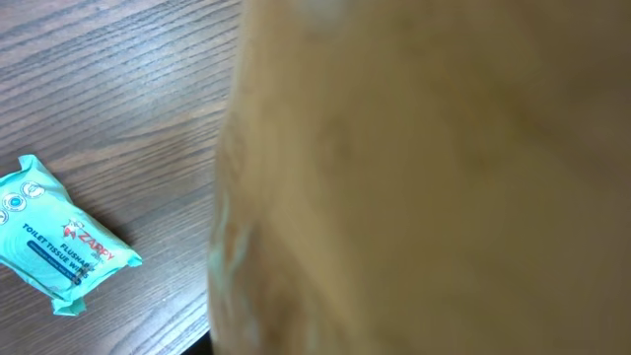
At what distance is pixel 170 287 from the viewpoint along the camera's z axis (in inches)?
12.56

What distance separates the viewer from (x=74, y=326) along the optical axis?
0.28 metres

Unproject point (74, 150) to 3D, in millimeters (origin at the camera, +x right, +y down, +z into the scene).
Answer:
(-204, -23, 266)

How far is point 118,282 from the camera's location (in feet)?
0.97

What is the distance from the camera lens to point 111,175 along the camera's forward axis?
0.28m

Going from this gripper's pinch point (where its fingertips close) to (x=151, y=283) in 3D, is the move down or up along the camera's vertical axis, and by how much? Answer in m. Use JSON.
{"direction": "down", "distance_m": 0.069}

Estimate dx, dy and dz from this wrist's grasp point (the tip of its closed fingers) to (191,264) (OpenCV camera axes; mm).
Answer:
(-128, 55, 232)

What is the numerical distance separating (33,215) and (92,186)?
0.152 feet

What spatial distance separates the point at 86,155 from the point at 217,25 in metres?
0.17

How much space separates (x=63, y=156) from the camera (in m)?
0.26

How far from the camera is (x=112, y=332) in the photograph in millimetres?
298

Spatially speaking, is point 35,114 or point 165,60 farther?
point 165,60

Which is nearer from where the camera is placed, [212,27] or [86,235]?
[86,235]

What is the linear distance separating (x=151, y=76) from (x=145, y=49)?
0.02 meters

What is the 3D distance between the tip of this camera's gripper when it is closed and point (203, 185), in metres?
0.26

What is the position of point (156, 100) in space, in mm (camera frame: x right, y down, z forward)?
(-148, -72, 293)

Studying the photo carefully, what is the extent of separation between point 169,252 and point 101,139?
12.1cm

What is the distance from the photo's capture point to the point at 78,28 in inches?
10.14

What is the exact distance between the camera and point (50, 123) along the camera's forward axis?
0.842ft

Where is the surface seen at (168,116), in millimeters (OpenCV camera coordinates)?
(-140, -58, 300)

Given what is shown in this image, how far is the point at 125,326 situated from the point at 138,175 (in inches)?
5.76

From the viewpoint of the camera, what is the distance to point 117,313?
0.30 meters

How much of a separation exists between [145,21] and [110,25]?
0.090 ft

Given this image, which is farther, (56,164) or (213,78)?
(213,78)
